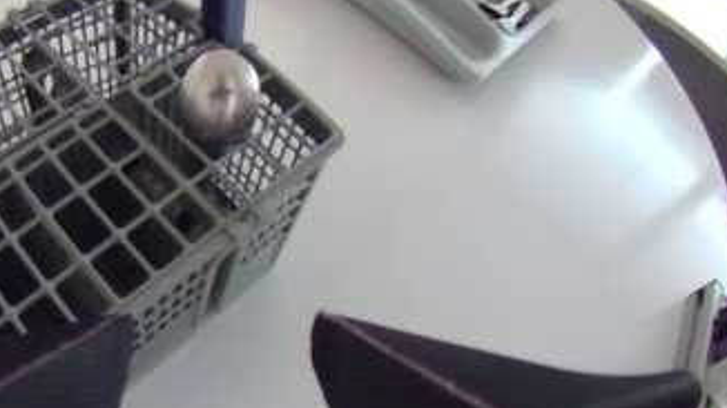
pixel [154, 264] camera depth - 6 inches
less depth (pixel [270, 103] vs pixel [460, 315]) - pixel [270, 103]
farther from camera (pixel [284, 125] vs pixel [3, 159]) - pixel [284, 125]
